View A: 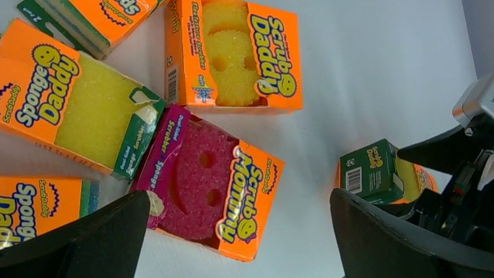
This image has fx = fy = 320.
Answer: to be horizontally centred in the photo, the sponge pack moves right.
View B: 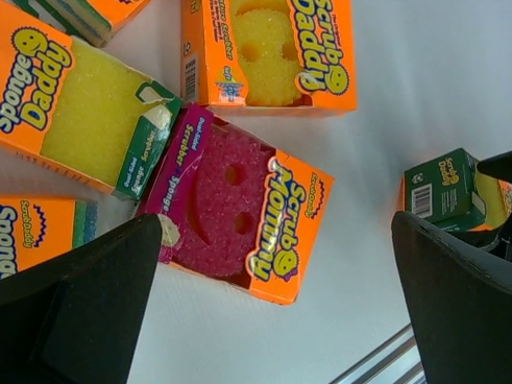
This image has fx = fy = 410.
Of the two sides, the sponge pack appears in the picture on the left.
